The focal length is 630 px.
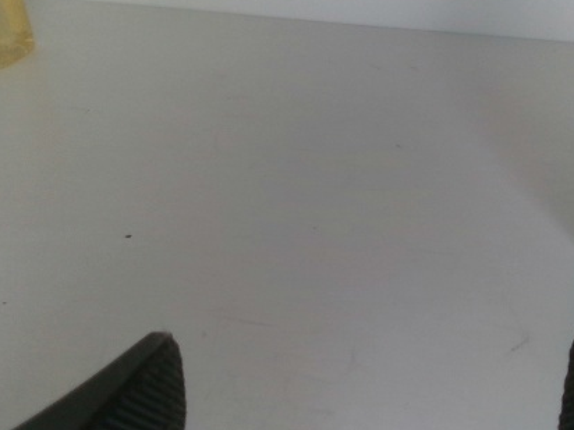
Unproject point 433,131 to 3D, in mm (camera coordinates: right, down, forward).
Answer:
(108, -61, 455)

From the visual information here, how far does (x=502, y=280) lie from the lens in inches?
13.11

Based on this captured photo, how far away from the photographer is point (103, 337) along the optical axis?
1.016ft

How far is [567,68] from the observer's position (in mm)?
534

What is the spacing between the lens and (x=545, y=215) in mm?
376

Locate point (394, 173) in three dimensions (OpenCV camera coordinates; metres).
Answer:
(0.072, -0.028, 0.414)

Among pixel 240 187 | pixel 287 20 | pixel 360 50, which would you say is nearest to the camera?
pixel 240 187

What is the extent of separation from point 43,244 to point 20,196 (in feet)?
0.170

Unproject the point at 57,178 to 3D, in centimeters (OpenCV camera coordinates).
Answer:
(-14.4, -2.3, 41.4)

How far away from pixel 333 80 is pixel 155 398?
1.463 ft

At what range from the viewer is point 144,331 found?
1.024 feet

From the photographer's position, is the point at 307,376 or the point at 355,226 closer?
the point at 307,376

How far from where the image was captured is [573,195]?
39.2 cm

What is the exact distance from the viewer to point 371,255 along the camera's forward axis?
35.1cm

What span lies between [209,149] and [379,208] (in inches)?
5.08

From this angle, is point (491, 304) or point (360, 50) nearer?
point (491, 304)

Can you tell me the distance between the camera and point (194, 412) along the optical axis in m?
0.276

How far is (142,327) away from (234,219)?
91mm

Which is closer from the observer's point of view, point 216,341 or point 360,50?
point 216,341

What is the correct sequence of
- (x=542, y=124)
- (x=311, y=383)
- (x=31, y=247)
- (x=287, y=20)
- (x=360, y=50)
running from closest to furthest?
(x=311, y=383) → (x=31, y=247) → (x=542, y=124) → (x=360, y=50) → (x=287, y=20)

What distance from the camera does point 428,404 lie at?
27.4 centimetres

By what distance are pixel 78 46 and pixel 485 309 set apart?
429mm

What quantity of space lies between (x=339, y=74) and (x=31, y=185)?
255 mm
